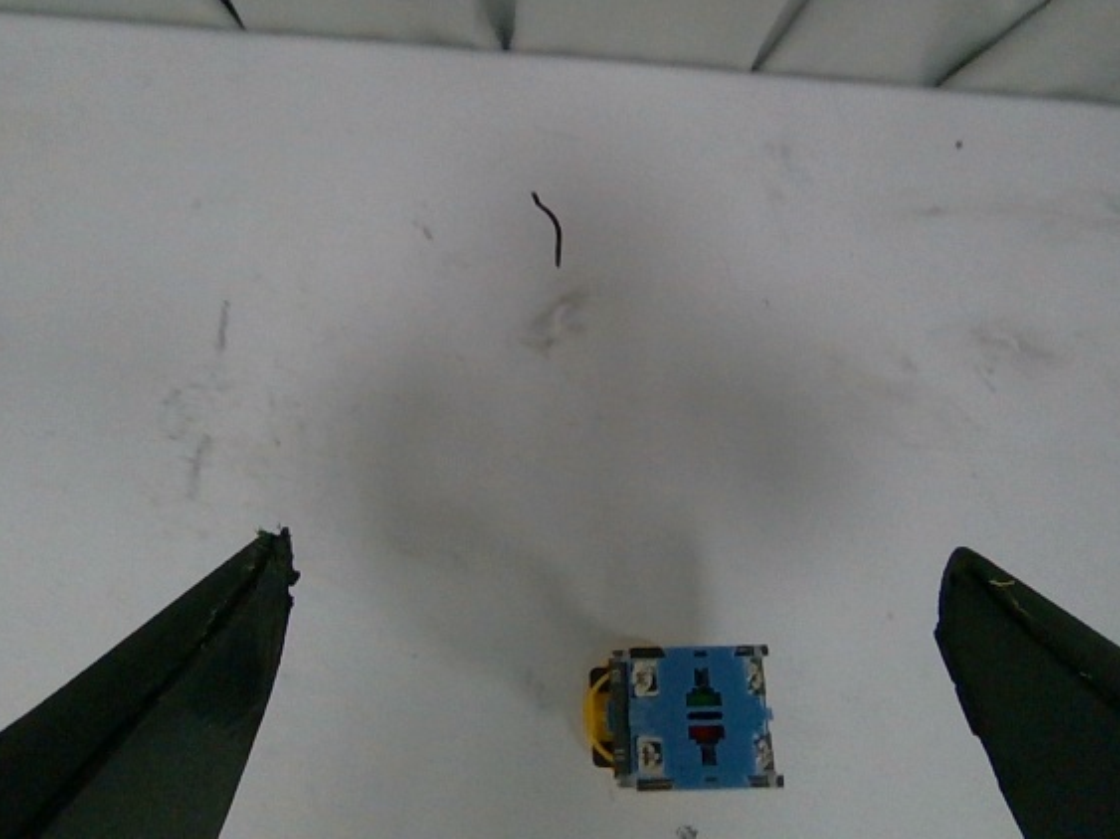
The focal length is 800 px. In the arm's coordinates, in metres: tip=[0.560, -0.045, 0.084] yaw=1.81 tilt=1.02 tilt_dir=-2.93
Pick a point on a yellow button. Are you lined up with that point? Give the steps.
Yellow button: pixel (695, 718)
Going straight down, the gripper lands at: (526, 689)
Error right in the picture: about 0.033 m
Error up in the picture: about -0.014 m
Picture right, in the arm's axes = (cos(yaw), sin(yaw)) = (cos(1.81), sin(1.81)) = (-0.237, 0.972)
Picture up, in the arm's axes = (-sin(yaw), cos(yaw)) = (-0.972, -0.237)
Move = error right * picture right + error up * picture up = 0.033 * (-0.237, 0.972) + (-0.014) * (-0.972, -0.237) = (0.006, 0.035) m
Goal = tip + move = (0.560, -0.045) + (0.006, 0.035) = (0.566, -0.010) m
Distance to move = sqrt(0.006^2 + 0.035^2) = 0.036 m
Lined up (within 0.02 m)? 0.036 >= 0.02, so no
